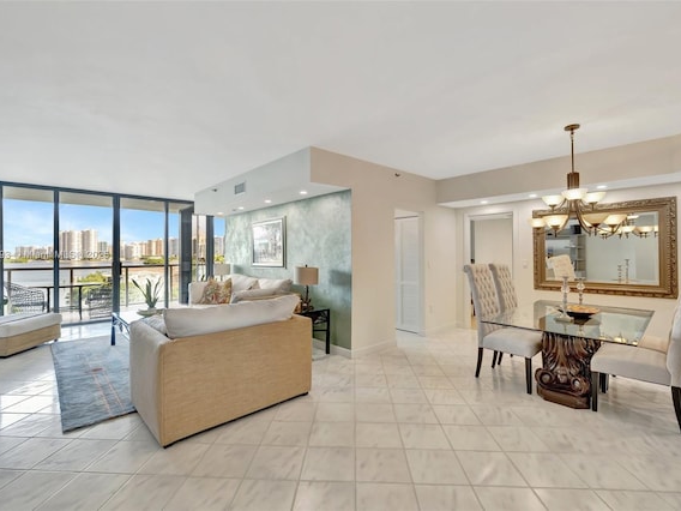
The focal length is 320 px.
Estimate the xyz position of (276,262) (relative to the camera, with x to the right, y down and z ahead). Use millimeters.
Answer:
(-1054, 106, 5258)

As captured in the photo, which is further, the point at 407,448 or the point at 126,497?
the point at 407,448

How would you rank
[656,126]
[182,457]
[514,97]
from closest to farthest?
[182,457], [514,97], [656,126]

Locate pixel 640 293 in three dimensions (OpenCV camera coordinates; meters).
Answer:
(3.68, 0.46, 3.95)

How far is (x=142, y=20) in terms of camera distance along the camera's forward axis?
65.5 inches

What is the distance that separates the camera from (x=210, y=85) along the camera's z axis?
2.30 metres

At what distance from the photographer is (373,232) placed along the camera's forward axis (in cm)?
426

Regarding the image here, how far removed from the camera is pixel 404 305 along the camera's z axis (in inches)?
213

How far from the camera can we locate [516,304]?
13.3 feet

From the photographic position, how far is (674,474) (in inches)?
74.1

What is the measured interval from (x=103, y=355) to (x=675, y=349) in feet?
18.9

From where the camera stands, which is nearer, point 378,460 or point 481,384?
point 378,460

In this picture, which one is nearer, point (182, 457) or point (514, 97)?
point (182, 457)

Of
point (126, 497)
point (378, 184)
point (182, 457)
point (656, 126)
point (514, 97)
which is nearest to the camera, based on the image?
point (126, 497)

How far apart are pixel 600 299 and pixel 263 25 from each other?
4.93 m

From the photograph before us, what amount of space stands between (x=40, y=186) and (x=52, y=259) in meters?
1.25

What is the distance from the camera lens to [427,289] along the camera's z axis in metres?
5.12

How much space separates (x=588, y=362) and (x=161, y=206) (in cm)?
732

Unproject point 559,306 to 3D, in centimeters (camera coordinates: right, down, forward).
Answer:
(251, 58, 369)

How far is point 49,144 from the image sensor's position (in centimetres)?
350

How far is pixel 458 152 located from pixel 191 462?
3.90 m

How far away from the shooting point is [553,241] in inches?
183

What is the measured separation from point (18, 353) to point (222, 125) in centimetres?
416
